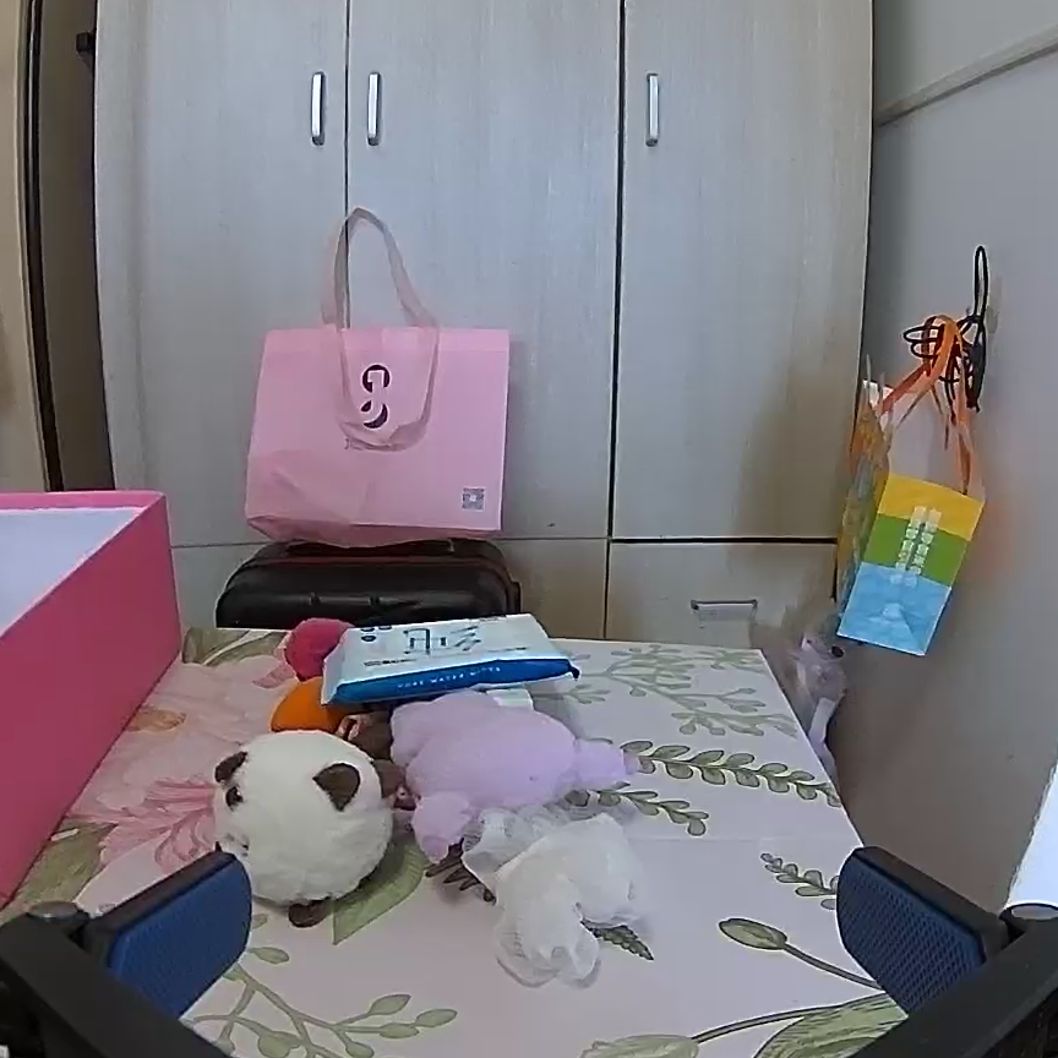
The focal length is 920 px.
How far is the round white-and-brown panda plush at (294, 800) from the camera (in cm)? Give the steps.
True size ≈ 7.3 cm
Endpoints: (252, 741), (355, 887)
Apparent size = √((355 - 252)² + (887 - 741)²) = 179 px
Depth = focal length × true size / apparent size = 920 × 7.3 / 179 = 37.5 cm
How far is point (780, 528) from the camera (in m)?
1.280
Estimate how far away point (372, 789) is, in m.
0.367
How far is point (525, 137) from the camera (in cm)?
102.5
